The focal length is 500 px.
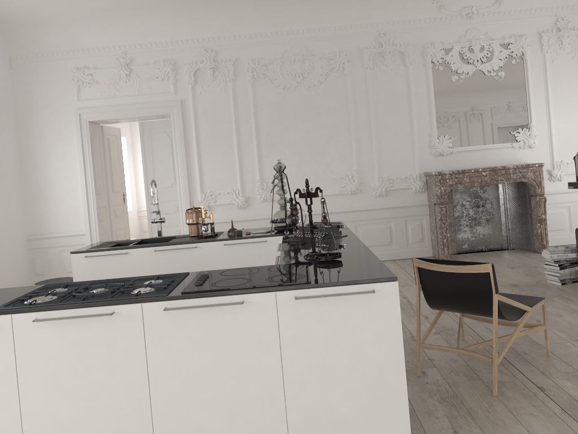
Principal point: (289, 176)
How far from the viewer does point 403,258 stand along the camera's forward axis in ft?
23.9

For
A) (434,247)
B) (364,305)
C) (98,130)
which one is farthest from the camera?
(98,130)

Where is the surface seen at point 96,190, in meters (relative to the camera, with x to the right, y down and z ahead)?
(-2.89, 0.20, 7.49)

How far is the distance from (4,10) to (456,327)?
6534 millimetres

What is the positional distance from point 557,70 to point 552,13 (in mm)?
819

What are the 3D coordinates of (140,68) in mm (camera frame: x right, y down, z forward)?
(-2172, -1589, 7285)

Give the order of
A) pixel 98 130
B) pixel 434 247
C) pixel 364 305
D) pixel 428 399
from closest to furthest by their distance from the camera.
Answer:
pixel 364 305 → pixel 428 399 → pixel 434 247 → pixel 98 130

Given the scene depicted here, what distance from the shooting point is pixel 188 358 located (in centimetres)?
235

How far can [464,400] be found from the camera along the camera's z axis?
9.56 feet

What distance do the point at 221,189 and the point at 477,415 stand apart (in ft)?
16.8

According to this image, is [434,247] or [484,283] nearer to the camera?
[484,283]

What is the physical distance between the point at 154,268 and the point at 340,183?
3.56 meters

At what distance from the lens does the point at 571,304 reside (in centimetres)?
453

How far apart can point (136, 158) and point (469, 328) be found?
10111mm

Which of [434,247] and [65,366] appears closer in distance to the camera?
[65,366]

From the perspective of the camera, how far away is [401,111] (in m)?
7.28

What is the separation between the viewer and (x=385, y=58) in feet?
23.8

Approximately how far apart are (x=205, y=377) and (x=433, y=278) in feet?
5.50

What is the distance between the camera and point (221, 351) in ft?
7.69

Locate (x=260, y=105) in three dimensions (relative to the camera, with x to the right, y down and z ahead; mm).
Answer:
(-417, -1046, 7297)

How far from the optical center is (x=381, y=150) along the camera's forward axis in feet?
23.9

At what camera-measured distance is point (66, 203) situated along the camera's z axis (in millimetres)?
7333

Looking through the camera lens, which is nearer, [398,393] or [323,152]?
[398,393]
